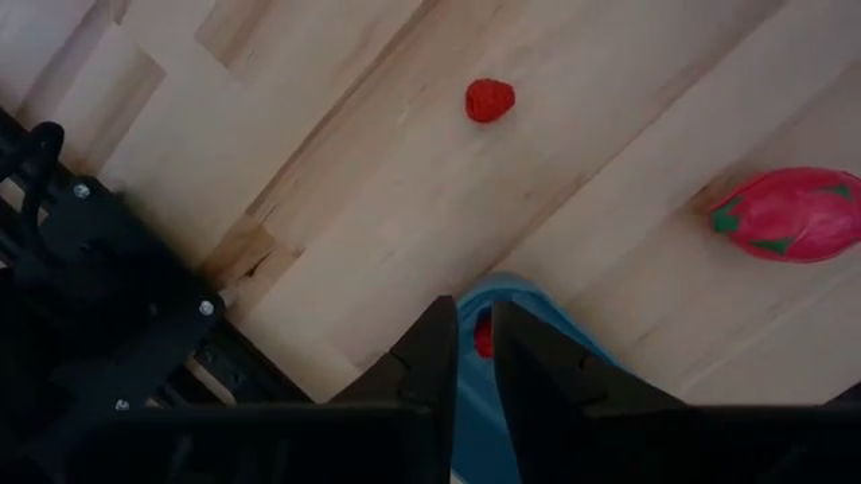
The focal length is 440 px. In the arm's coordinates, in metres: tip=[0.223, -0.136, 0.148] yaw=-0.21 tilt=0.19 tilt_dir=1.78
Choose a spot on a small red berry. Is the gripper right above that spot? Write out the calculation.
Small red berry: pixel (491, 98)
Spot straight below the gripper: (471, 232)
Offset right in the image ~ 0.011 m
Offset up in the image ~ 0.075 m
Image right, in the arm's axes = (cos(yaw), sin(yaw)) = (cos(-0.21), sin(-0.21)) = (0.978, -0.208)
Image up, in the arm's axes = (-sin(yaw), cos(yaw)) = (0.208, 0.978)
Move = offset right * image right + offset up * image up = 0.011 * (0.978, -0.208) + 0.075 * (0.208, 0.978) = (0.026, 0.071) m
Target = tip + move = (0.223, -0.136) + (0.026, 0.071) = (0.249, -0.065) m
Distance to move = sqrt(0.026**2 + 0.071**2) = 0.076 m
Lined up (within 0.02 m)? 0.076 >= 0.02, so no
